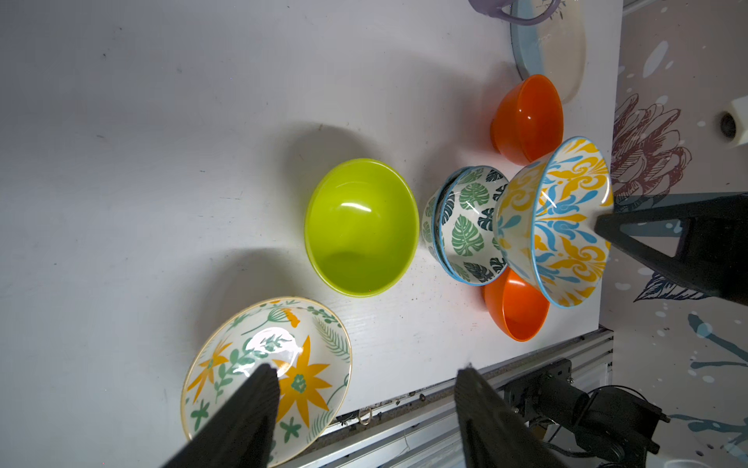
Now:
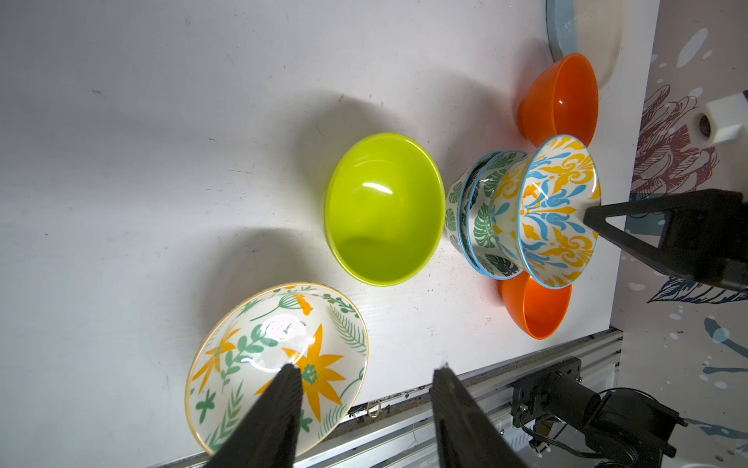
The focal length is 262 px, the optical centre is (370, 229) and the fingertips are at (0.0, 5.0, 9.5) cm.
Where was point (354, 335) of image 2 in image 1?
[338, 344]
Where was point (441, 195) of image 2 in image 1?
[415, 211]
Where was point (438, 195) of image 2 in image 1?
[412, 210]
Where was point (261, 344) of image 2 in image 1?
[252, 356]
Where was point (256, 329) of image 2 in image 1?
[247, 342]
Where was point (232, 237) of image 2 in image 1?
[224, 258]
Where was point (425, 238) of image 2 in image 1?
[403, 250]
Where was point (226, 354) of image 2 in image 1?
[219, 367]
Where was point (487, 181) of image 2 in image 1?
[461, 194]
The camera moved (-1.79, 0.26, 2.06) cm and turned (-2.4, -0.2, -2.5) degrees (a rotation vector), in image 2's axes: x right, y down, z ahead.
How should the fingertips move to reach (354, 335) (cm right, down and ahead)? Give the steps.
In image 1: (338, 344)
Lens distortion: small
Without the rotation = (338, 344) rotated by (2.4, 0.2, 2.5) degrees = (335, 330)
Disparity in x = 335 - 354 = -19 px
Pixels from centre = 335 - 370 = -35 px
Depth = (focal length * move right - pixels from centre * move ahead) / disparity = (262 * (-1.79) - (-35) * 2.06) / (-19) = (-468.98 - (-72.1)) / (-19) = -396.88 / (-19) = 20.9 cm
Right of the camera ≈ -1.2 cm
Down from the camera ≈ 7.9 cm
Offset = (right, down, depth) - fingertips = (-1.2, 7.9, 20.9) - (0.0, 5.0, 9.5) = (-1.2, 2.9, 11.4) cm
Would the fingertips close on that exact spot? no
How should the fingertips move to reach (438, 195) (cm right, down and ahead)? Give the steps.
In image 1: (412, 210)
Lens distortion: small
Without the rotation = (412, 210) rotated by (2.4, 0.2, 2.5) degrees = (414, 201)
Disparity in x = 414 - 438 = -24 px
Pixels from centre = 414 - 370 = 44 px
Depth = (focal length * move right - pixels from centre * move ahead) / disparity = (262 * (-1.79) - 44 * 2.06) / (-24) = (-468.98 - 90.64) / (-24) = -559.62 / (-24) = 23.3 cm
Right of the camera ≈ 6.1 cm
Down from the camera ≈ -2.8 cm
Offset = (right, down, depth) - fingertips = (6.1, -2.8, 23.3) - (0.0, 5.0, 9.5) = (6.1, -7.8, 13.8) cm
Would the fingertips close on that exact spot? no
